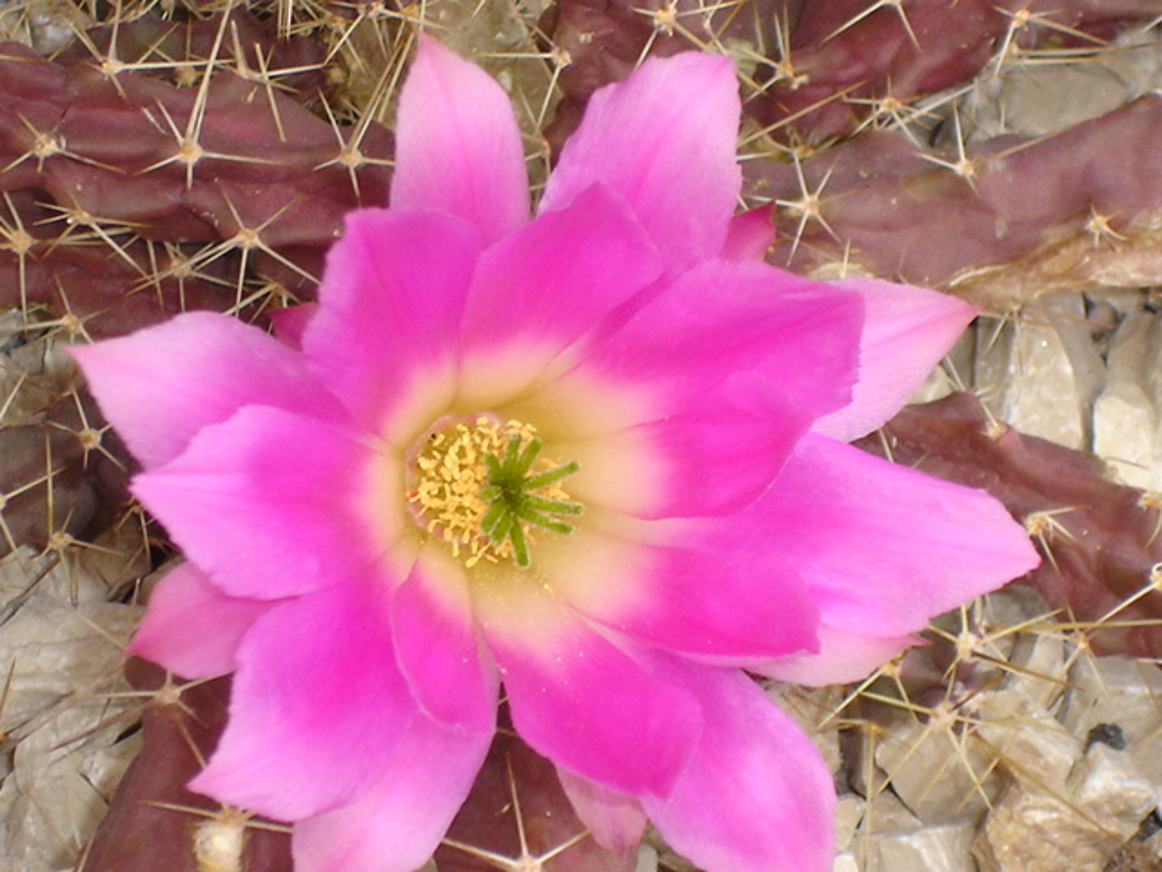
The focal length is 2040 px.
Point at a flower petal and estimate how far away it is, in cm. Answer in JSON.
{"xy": [732, 340], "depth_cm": 16.9}
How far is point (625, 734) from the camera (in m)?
0.166
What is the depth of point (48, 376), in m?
0.221
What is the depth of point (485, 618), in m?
0.180
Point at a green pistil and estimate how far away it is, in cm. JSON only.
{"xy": [523, 498], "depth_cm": 18.0}
